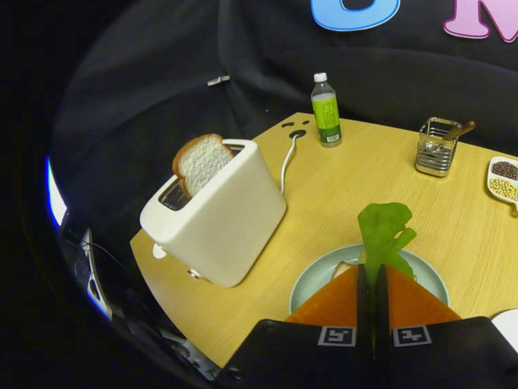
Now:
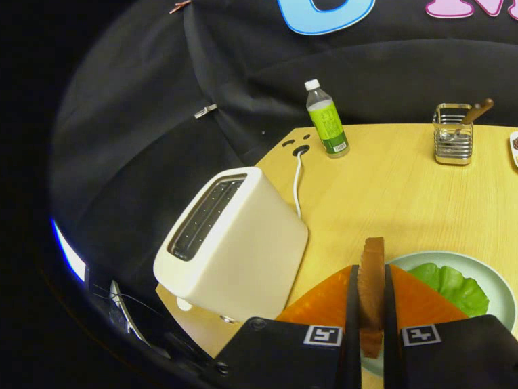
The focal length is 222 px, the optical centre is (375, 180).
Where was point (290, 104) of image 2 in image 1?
[298, 89]
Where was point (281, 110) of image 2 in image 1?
[288, 92]
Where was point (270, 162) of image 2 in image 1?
[267, 139]
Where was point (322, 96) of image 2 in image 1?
[327, 89]
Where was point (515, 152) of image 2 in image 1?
[491, 175]
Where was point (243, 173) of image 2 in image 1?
[241, 144]
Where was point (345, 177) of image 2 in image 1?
[330, 167]
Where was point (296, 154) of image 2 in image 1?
[292, 136]
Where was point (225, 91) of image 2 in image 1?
[241, 65]
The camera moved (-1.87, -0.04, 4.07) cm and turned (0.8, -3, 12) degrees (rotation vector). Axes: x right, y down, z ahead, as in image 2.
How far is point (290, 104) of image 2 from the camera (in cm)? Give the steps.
Same point in image 1: (298, 89)
Lens distortion: too large to triangulate
Estimated depth ≈ 71.0 cm
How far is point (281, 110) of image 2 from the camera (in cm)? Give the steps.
Same point in image 1: (288, 92)
Lens distortion: too large to triangulate
Estimated depth ≈ 74.5 cm
